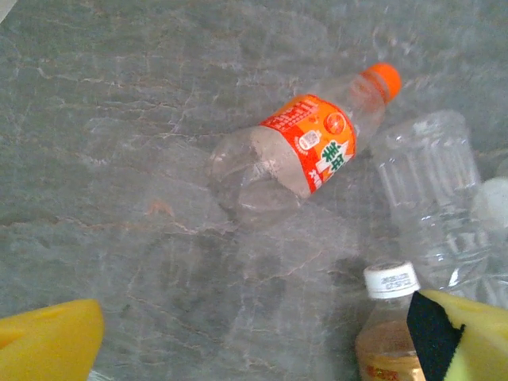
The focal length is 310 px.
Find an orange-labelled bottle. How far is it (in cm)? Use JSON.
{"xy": [306, 146], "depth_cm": 18.3}
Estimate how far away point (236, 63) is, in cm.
24.9
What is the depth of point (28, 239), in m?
0.212
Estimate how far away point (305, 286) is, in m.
0.226
